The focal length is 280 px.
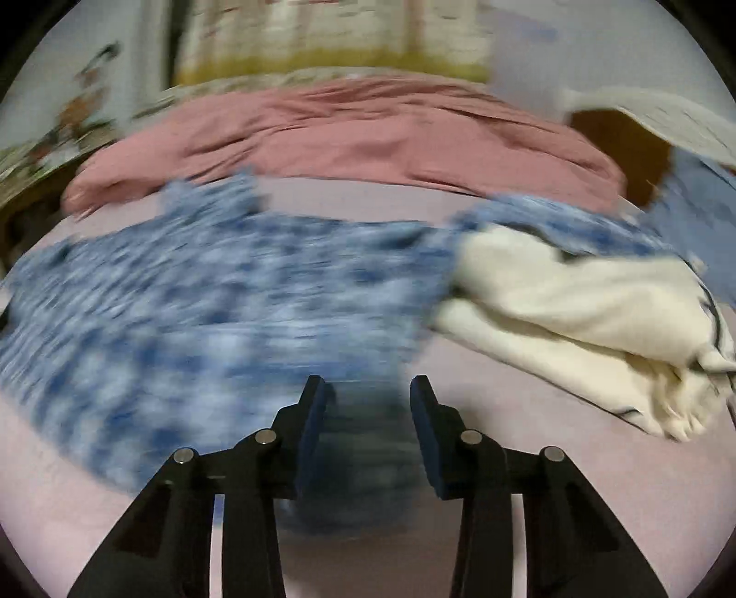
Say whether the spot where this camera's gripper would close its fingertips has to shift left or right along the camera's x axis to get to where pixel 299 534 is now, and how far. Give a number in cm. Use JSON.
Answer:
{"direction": "left", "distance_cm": 3.5}

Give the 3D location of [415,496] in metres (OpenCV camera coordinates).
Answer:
(0.026, 0.100, 0.126)

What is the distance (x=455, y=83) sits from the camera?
0.583 m

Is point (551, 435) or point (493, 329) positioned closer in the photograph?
point (551, 435)

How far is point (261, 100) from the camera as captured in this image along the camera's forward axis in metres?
0.609

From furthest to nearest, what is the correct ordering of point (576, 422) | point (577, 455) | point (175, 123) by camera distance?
point (175, 123)
point (576, 422)
point (577, 455)

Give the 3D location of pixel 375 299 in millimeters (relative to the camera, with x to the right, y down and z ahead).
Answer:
(7, -9, 237)

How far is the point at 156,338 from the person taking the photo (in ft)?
0.613

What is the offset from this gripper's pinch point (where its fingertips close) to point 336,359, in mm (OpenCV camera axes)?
(-22, -3, 58)

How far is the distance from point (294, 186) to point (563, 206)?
46.1 cm

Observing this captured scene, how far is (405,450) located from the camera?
0.147 meters

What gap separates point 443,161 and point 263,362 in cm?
51.4

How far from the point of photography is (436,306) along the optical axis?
220mm

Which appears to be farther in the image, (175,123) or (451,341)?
(175,123)

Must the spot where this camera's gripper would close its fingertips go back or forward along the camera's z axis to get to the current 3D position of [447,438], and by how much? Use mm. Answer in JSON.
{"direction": "back", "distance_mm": 51}

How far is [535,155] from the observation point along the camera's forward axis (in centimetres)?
52.8

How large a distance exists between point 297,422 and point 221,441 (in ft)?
0.299

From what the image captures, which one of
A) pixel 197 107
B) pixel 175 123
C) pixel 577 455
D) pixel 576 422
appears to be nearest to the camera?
pixel 577 455

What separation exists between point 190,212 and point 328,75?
90.0 centimetres

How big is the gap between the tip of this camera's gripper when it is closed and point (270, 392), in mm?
73

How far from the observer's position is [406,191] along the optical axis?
488mm

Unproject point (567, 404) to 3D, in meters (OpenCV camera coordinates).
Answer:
(0.151, 0.071, 0.166)

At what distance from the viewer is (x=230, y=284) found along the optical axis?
0.256 metres

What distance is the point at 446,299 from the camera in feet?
0.709

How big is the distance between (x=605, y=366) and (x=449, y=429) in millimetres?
176

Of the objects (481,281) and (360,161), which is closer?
(481,281)

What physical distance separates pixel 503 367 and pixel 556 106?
1.445m
